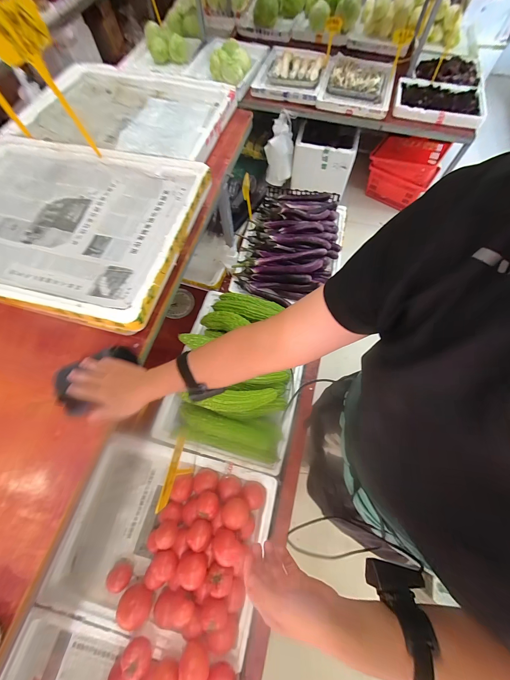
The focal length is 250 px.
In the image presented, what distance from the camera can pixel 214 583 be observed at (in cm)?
63.8

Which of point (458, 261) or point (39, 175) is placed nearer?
point (458, 261)

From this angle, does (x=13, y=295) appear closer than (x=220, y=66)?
Yes

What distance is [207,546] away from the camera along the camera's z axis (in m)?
0.690

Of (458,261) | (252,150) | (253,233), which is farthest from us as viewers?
(252,150)

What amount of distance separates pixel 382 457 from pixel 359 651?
0.204 meters

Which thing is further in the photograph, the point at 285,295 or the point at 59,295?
the point at 285,295

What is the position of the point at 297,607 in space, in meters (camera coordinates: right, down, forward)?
(0.052, 0.326, 0.307)

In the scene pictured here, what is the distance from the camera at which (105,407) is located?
1.522 feet

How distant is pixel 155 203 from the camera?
601 millimetres

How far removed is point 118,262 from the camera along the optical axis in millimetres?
535

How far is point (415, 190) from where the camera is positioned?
6.561 feet

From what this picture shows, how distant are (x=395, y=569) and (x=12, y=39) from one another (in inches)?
42.37

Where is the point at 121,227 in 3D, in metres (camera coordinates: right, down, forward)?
(-0.309, -0.261, 0.580)

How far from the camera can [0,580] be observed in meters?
0.408

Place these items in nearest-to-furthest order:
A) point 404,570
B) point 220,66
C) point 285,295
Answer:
1. point 404,570
2. point 285,295
3. point 220,66

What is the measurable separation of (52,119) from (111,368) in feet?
2.997

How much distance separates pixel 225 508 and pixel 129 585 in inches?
12.89

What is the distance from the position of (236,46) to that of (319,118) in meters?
0.653

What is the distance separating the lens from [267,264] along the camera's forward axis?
3.400ft

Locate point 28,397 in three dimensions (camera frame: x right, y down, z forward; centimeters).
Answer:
(-45.1, 11.5, 50.7)

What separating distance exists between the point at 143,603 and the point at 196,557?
0.172 metres

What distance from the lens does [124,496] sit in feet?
2.670
